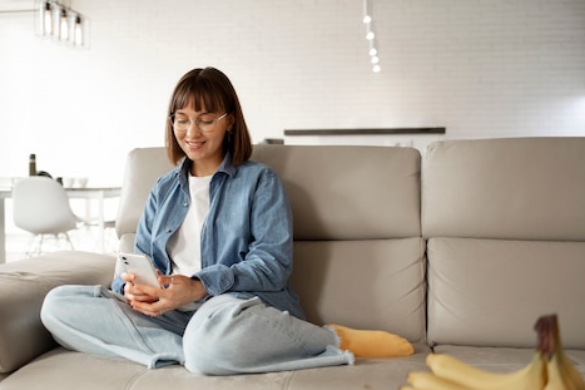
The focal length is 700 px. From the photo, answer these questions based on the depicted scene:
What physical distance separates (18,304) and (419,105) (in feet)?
19.5

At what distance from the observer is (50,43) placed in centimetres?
758

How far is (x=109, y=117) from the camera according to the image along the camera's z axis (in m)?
7.49

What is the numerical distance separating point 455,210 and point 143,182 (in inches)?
38.8

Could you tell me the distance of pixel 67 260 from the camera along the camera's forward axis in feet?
7.24

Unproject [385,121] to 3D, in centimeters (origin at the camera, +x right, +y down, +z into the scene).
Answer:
(95, -76, 725)

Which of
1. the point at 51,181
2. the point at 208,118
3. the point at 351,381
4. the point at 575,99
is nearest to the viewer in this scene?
the point at 351,381

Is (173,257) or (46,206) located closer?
(173,257)

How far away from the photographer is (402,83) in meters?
7.20

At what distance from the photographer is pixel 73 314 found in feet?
5.57

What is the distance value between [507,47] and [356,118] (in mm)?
1646

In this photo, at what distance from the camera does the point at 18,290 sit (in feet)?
5.77

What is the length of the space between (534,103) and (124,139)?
425 cm

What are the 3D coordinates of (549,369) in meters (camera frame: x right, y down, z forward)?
(0.31, 0.21, 0.86)

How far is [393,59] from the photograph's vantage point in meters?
7.19

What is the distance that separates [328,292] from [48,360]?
2.69ft

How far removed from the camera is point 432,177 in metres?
2.17

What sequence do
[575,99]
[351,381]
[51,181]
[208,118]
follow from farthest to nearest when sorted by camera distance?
[575,99] → [51,181] → [208,118] → [351,381]

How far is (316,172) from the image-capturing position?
2.17m

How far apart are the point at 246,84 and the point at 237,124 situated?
534 centimetres

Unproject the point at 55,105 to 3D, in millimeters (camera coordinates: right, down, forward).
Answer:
(-2604, -980, 7561)

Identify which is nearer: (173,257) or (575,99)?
(173,257)

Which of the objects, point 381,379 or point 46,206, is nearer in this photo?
point 381,379
